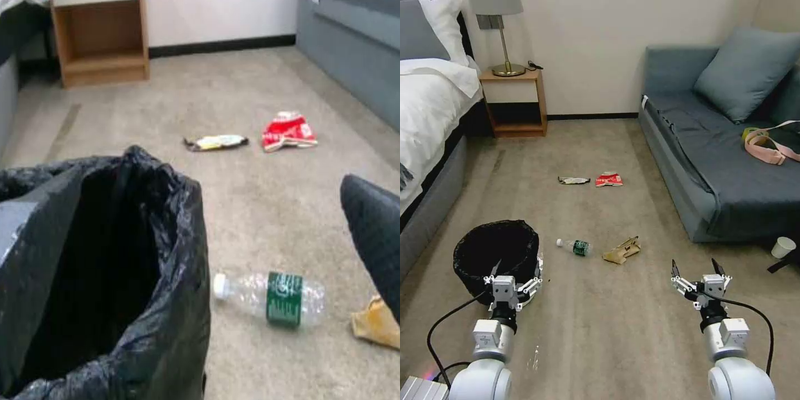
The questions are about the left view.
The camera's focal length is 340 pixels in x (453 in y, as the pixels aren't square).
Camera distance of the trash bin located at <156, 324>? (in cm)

21.4 cm.

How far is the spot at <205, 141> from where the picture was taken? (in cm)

104.2 cm.

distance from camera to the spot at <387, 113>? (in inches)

43.6 in.

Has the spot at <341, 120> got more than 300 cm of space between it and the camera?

No.

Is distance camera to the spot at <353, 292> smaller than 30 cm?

No.

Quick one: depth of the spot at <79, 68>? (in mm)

1539 mm.

